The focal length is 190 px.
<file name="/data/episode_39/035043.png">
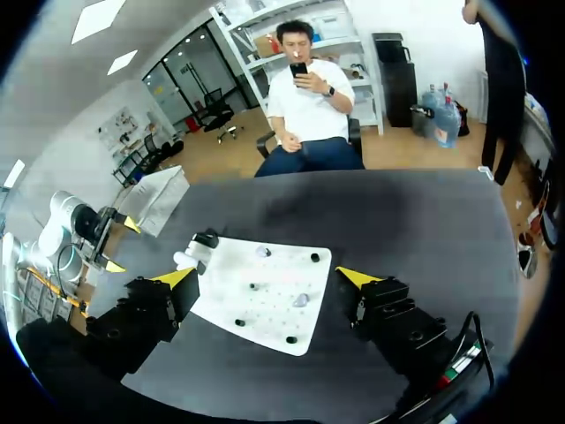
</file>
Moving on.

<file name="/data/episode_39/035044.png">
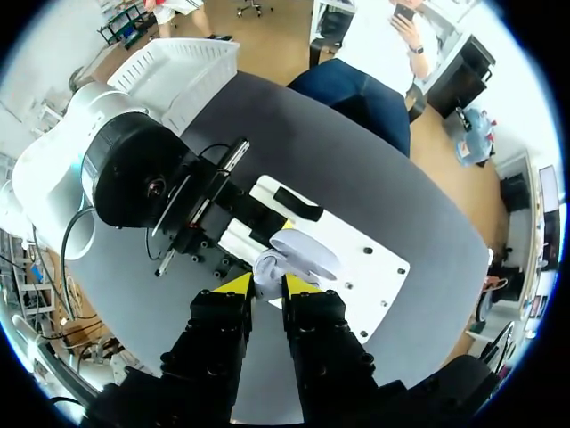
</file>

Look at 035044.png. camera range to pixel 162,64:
35.2 cm
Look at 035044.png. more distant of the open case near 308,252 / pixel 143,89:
pixel 143,89
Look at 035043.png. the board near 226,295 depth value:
27.4 cm
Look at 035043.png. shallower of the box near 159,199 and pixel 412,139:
the box near 159,199
